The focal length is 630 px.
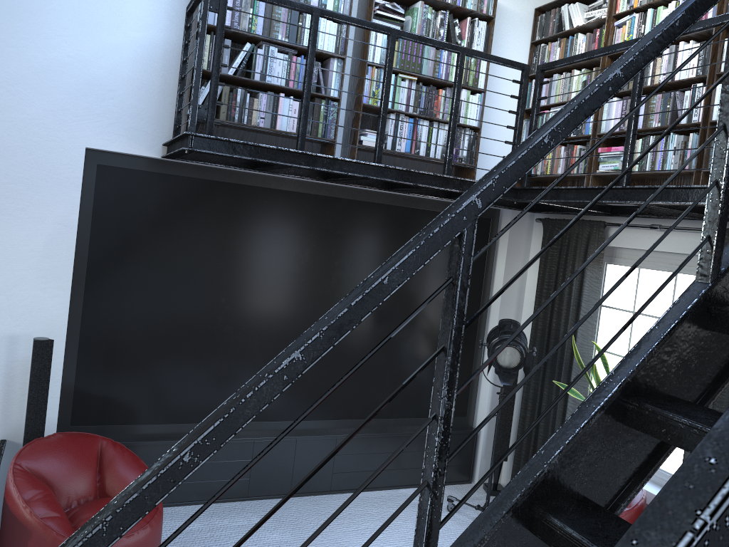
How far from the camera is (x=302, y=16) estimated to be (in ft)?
14.0

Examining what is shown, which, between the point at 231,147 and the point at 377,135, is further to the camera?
the point at 377,135

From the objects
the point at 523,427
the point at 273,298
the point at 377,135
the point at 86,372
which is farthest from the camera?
the point at 523,427

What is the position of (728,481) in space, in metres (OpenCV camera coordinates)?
(0.20, 0.13, 0.35)

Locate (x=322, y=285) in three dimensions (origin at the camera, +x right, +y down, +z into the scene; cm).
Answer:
(-33, 29, 490)

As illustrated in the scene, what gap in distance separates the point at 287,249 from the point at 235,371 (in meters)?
0.98

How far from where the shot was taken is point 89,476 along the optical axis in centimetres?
362

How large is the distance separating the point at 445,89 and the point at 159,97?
209cm

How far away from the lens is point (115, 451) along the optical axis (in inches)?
150

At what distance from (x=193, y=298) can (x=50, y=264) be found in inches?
37.6

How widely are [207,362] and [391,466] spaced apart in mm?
1785

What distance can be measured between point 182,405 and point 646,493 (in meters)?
3.24

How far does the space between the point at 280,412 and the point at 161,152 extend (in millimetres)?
2117

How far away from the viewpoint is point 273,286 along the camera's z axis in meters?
4.74

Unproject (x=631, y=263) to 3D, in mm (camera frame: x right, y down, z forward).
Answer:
(1991, 117, 4699)

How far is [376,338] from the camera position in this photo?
514 cm

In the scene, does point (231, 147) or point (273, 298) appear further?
point (273, 298)

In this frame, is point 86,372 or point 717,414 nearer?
point 717,414

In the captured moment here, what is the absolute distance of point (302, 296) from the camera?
191 inches

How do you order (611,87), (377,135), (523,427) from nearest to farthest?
(611,87) → (377,135) → (523,427)

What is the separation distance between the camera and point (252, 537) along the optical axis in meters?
4.18

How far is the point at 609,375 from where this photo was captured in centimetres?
111

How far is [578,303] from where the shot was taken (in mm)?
4848
